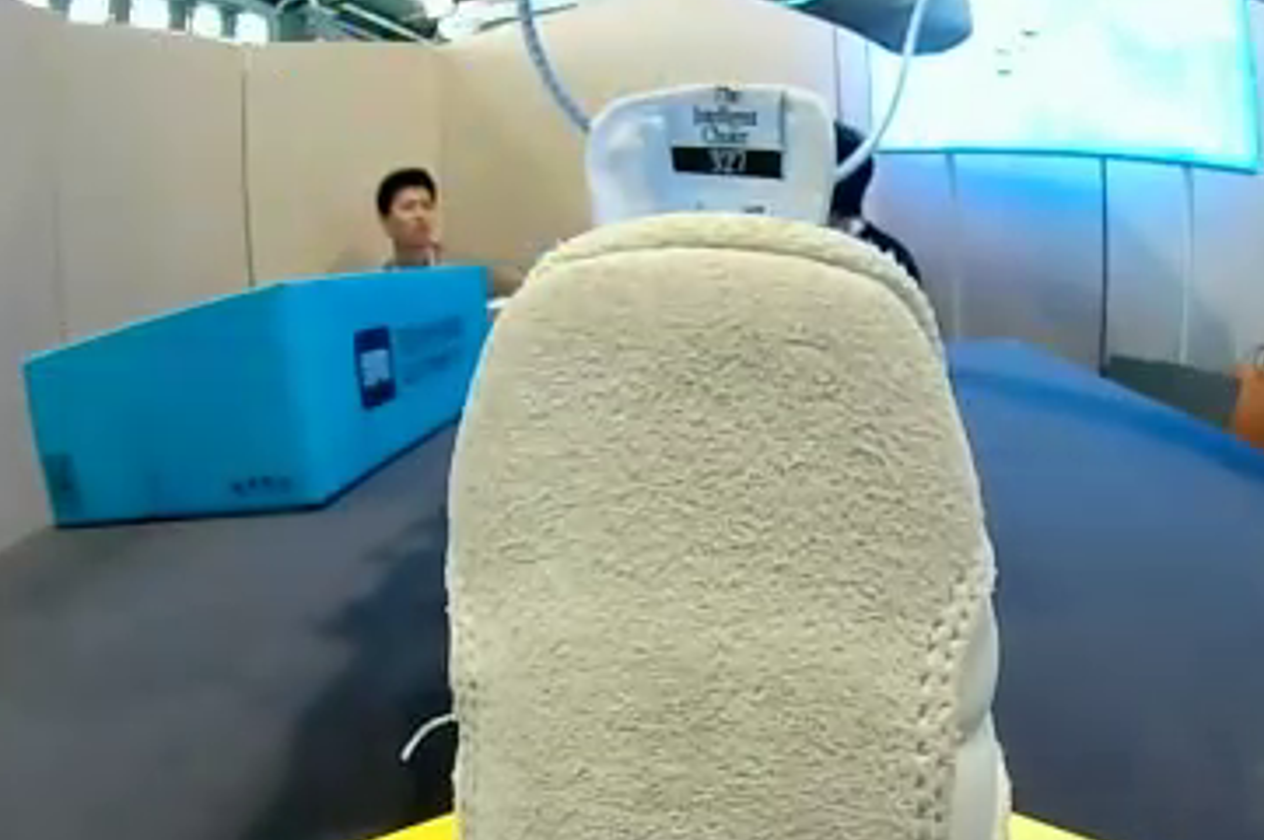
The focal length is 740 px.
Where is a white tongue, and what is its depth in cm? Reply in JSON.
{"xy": [726, 568], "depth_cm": 6.5}
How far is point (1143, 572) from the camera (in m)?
0.27
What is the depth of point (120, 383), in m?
0.37
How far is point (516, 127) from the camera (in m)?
2.26
